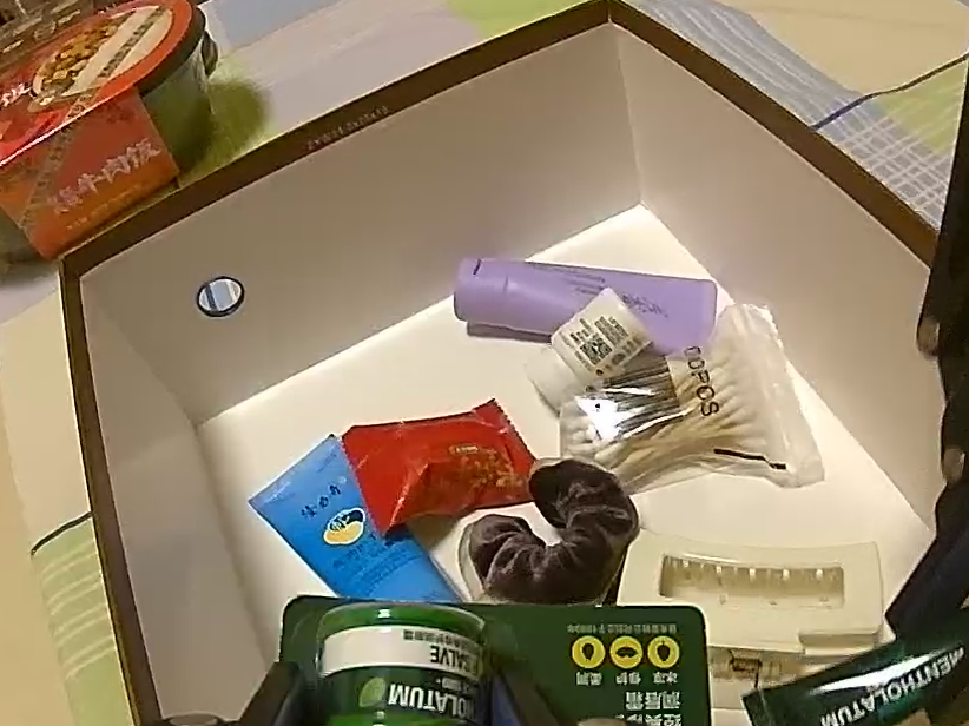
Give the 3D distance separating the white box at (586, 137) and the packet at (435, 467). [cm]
16.3
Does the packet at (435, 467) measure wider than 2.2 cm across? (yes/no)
yes
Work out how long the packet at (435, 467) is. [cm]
6.7
